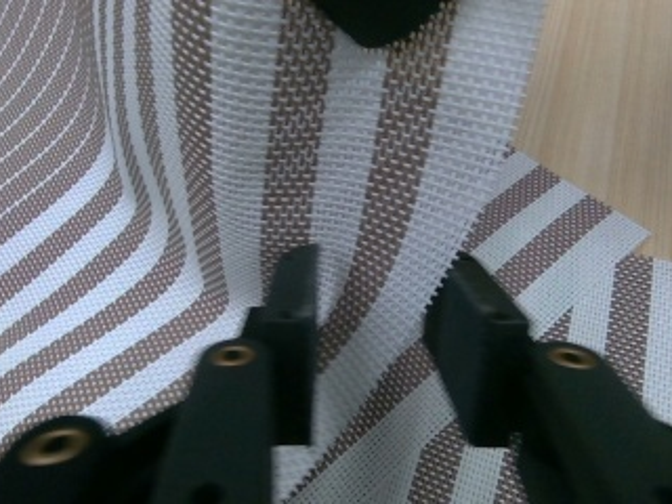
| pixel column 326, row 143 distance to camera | 92 millimetres. |
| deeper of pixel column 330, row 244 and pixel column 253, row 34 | Pixel column 330, row 244. |
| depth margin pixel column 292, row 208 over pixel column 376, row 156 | 33 millimetres. |
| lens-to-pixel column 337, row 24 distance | 76 millimetres. |
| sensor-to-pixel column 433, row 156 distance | 90 millimetres. |
